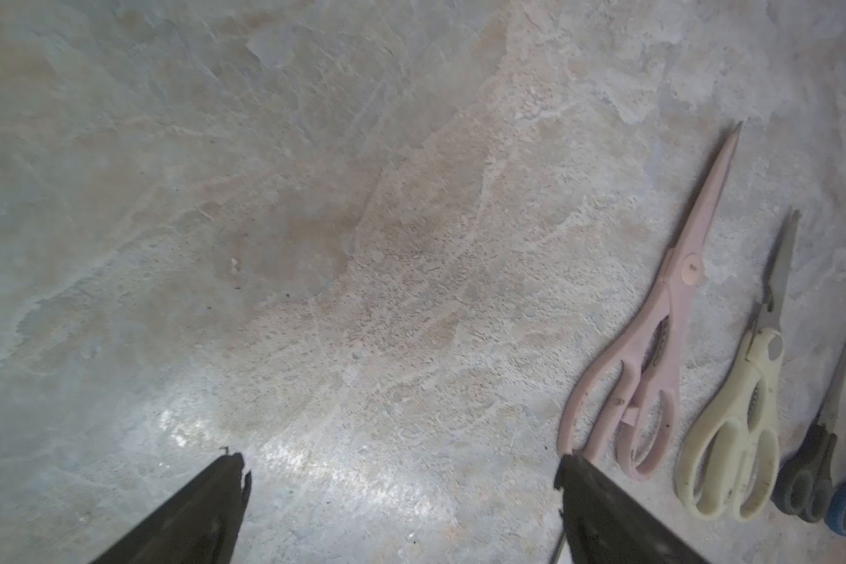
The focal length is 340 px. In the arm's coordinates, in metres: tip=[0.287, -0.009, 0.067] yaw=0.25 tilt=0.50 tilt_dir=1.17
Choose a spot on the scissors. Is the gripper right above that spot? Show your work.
Scissors: at (649, 378)
Spot straight below the gripper: (363, 389)
Gap right in the picture ≈ 0.159 m
Gap up in the picture ≈ -0.011 m, after correcting for the viewing angle (in raw pixels, the point is above the landing spot)
Picture right, in the arm's axes = (cos(yaw), sin(yaw)) = (cos(0.25), sin(0.25)) = (0.969, 0.247)
Picture up, in the arm's axes = (-sin(yaw), cos(yaw)) = (-0.247, 0.969)
Move = gap right · picture right + gap up · picture up = 0.159 · (0.969, 0.247) + (-0.011) · (-0.247, 0.969) = (0.157, 0.029) m
Target = tip + move = (0.287, -0.009) + (0.157, 0.029) = (0.444, 0.020) m
Distance to move = √(0.157² + 0.029²) = 0.160 m
Lined up (within 0.02 m)? 0.160 ≥ 0.02, so no
